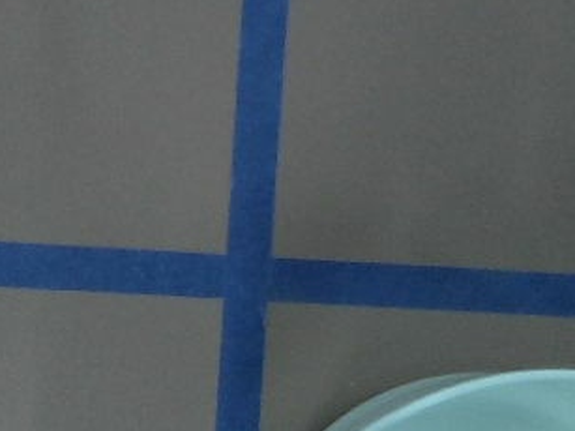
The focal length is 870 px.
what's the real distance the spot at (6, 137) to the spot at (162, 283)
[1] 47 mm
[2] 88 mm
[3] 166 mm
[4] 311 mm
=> 1
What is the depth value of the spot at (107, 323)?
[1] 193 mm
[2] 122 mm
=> 1
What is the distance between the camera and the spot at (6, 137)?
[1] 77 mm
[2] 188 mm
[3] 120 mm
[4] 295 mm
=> 2
